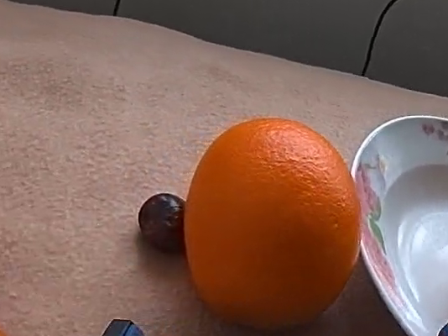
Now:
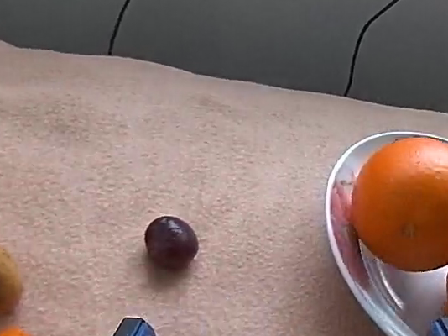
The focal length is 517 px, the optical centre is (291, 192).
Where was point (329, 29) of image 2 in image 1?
[348, 7]
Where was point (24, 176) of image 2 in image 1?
[6, 140]
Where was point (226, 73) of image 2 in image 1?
[236, 46]
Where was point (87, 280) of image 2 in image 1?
[69, 262]
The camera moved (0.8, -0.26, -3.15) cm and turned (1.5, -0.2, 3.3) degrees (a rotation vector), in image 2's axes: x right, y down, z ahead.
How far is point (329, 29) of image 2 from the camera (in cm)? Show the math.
Match in image 1: (348, 7)
Lens distortion: too large to triangulate
Depth by eye ≈ 49.4 cm
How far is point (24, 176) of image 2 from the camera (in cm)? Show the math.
Match in image 1: (6, 140)
Lens distortion: too large to triangulate
Depth by eye ≈ 23.9 cm
